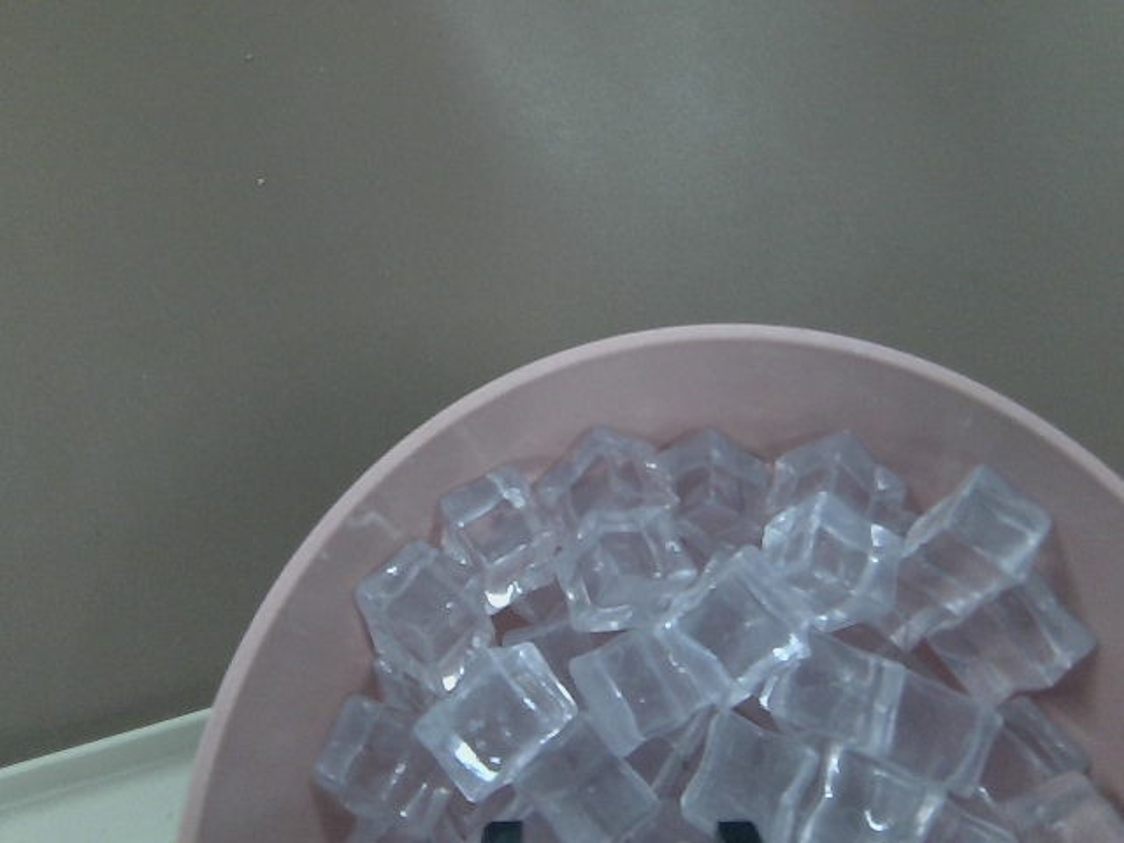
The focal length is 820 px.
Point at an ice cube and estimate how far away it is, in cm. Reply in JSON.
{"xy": [510, 703], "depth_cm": 17.2}
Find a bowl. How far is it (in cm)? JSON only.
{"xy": [778, 387], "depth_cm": 18.0}
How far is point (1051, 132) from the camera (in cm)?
30.9
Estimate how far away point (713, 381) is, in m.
0.18
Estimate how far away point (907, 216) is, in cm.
29.5
